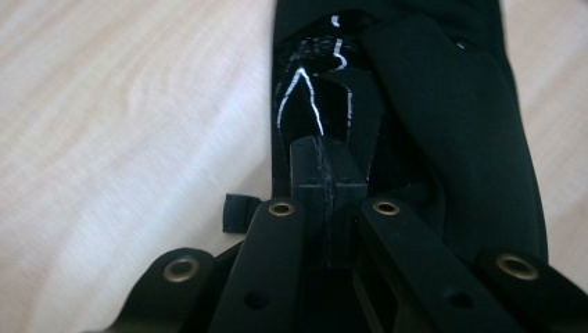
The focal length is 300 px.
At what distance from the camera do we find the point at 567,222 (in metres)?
0.12

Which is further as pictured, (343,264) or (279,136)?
(279,136)

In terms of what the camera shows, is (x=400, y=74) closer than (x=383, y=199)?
No

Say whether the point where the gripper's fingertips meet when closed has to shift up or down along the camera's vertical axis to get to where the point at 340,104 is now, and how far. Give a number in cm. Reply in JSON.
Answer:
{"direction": "up", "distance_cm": 2.9}

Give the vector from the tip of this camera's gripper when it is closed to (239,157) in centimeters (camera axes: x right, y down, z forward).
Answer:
(-3.2, -1.0, 0.5)

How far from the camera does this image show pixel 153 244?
10.8cm

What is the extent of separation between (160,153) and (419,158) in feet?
0.32

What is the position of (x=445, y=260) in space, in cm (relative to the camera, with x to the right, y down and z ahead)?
(3.0, 1.8, 5.8)

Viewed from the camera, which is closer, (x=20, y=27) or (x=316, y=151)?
(x=316, y=151)

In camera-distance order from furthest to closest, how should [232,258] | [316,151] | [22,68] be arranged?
[22,68]
[316,151]
[232,258]

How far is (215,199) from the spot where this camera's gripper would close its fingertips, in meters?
0.04

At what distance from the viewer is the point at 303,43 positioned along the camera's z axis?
0.12 metres

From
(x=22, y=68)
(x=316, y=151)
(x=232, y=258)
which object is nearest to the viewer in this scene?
(x=232, y=258)

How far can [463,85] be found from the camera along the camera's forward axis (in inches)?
4.48

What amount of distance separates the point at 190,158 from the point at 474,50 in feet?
0.40

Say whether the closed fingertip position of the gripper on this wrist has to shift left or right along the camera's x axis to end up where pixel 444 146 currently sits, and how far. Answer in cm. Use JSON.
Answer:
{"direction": "right", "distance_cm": 4.2}

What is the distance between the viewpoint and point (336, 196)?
0.269ft

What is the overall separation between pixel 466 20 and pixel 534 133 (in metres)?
0.06

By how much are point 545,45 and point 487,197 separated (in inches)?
3.47

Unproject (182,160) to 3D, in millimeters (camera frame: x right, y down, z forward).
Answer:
(-43, -2, 116)

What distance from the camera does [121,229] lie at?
0.11 metres

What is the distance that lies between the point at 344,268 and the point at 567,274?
0.09 metres

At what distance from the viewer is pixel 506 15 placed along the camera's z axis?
5.51 inches

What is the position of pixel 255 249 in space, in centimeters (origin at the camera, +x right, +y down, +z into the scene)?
(-0.8, 1.7, 6.2)

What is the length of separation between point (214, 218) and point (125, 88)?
0.213 feet

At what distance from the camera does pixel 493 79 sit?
0.379 ft

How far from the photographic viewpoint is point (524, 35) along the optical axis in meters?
0.14
